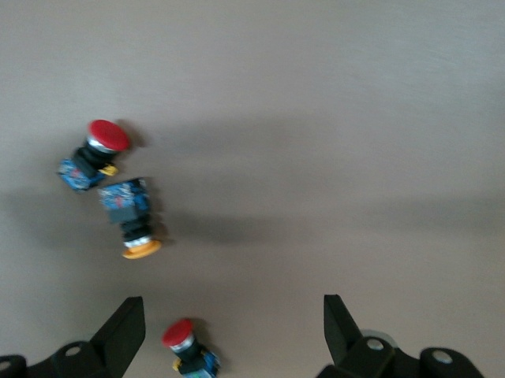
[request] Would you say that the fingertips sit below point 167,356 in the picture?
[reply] no
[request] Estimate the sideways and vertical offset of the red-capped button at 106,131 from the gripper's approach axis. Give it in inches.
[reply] 5.1 to the left / 3.9 up
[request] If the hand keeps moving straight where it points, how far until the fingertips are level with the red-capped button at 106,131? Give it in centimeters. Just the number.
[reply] 14.1
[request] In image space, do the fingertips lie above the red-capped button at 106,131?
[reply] no
